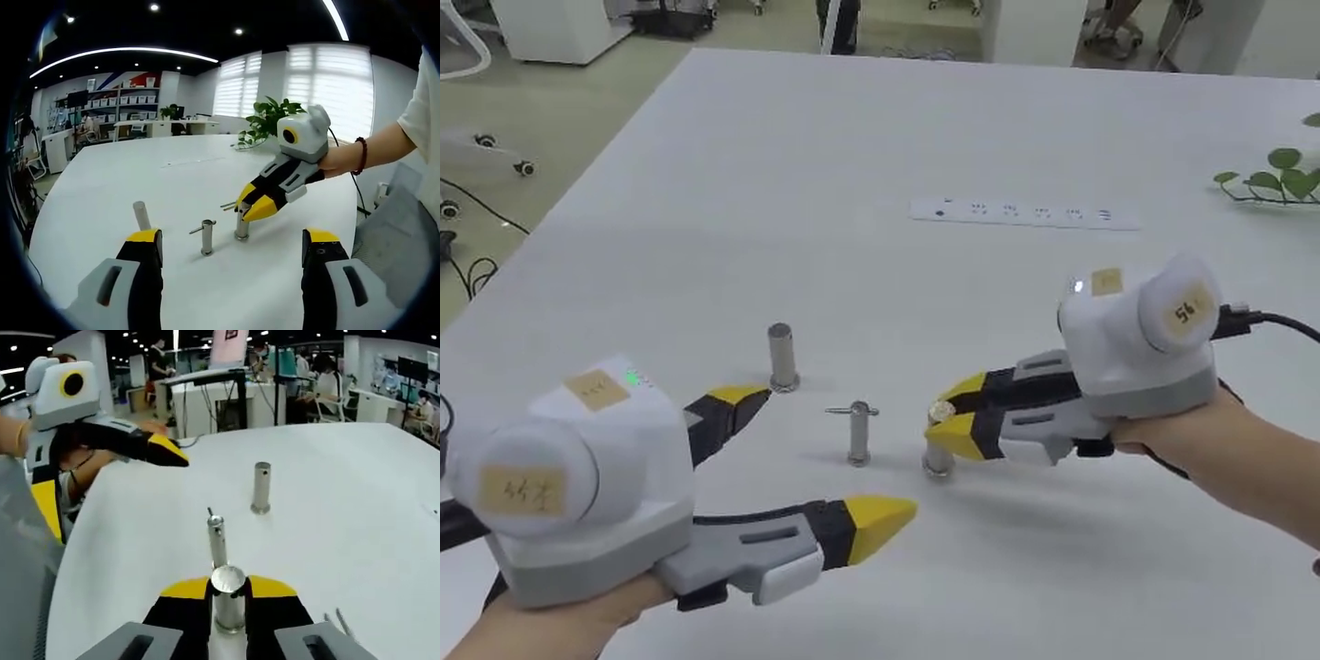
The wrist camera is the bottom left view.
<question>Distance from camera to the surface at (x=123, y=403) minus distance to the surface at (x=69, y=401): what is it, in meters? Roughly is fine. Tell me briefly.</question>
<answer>The surface at (x=123, y=403) is 4.5 meters farther back.</answer>
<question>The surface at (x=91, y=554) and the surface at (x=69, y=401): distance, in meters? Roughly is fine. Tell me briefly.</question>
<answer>0.2 meters or so.</answer>
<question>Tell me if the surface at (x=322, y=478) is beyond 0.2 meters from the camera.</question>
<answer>Yes.</answer>
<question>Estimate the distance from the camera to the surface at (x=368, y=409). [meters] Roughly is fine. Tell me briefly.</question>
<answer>It's 2.4 meters away.</answer>
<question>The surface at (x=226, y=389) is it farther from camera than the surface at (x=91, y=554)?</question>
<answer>Yes.</answer>
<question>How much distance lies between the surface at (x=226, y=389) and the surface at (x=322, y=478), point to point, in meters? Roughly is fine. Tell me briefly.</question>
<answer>Around 1.7 meters, point to point.</answer>
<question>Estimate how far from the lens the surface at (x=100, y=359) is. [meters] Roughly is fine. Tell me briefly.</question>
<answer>3.0 meters from the camera.</answer>
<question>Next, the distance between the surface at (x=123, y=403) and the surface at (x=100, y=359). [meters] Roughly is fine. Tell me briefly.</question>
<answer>~1.7 meters</answer>
